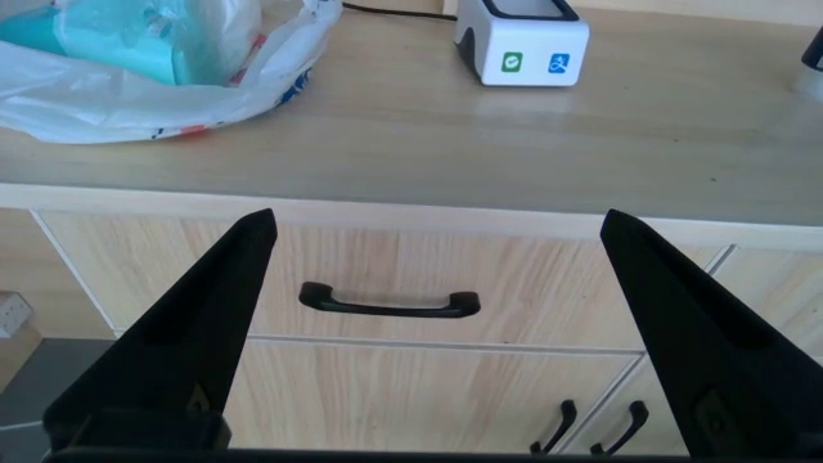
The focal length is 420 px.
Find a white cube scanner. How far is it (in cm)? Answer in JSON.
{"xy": [521, 39], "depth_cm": 35.8}
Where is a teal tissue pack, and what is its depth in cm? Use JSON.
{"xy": [142, 36], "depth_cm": 25.7}
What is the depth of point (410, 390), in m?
0.40
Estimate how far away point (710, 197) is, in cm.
28.0
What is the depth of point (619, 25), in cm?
52.6
